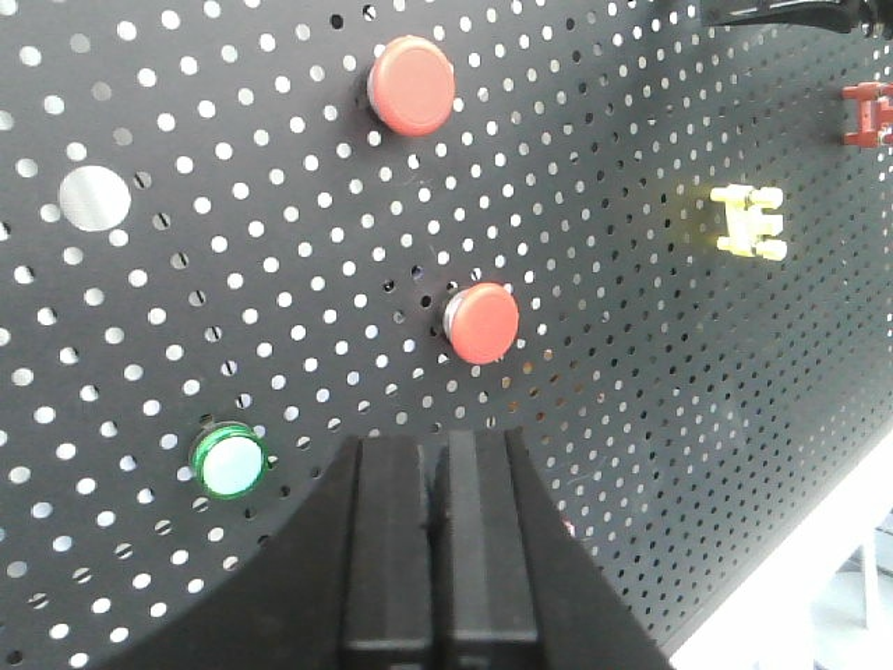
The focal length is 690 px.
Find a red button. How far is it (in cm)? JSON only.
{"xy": [410, 77], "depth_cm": 27.4}
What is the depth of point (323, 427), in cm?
30.4
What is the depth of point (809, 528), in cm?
58.2
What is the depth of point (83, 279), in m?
0.243
